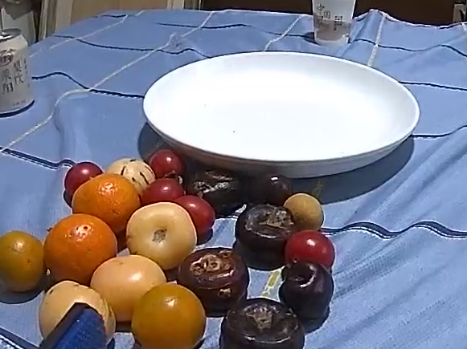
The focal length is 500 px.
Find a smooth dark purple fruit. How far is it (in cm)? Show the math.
Position in the image: (264, 335)
Endpoints: (220, 335), (304, 335)
Size in pixels = 304 - 220 = 84 px
True size: about 4.1 cm
Distance from the camera = focal length * true size / size in pixels = 500 * 4.1 / 84 = 24.4 cm
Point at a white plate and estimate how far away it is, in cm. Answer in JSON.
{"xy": [300, 115], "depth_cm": 49.2}
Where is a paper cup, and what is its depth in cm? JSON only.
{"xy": [331, 2], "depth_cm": 71.4}
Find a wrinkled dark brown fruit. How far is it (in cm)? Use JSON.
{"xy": [215, 273], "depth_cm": 27.0}
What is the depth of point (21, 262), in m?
0.253
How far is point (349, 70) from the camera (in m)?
0.548
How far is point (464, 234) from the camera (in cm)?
33.9
